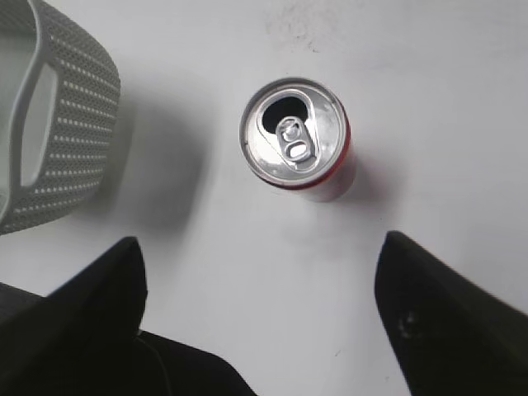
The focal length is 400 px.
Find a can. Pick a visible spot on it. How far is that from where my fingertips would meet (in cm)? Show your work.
Where the fingertips would meet: at (261, 267), depth ~ 12.1 cm
Can: at (295, 139), depth ~ 17.8 cm
Ahead = object depth - fingertip depth = 17.8 - 12.1 = 5.7 cm
Right of the fingertips ~ 1.4 cm
Down from the fingertips ~ -4.5 cm
Distance = sqrt(ahead**2 + right**2 + down**2) = sqrt(5.7**2 + 1.4**2 + (-4.5)**2) = 7.4 cm
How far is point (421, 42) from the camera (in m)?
0.305
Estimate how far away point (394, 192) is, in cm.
29.9
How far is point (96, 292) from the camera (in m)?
0.087
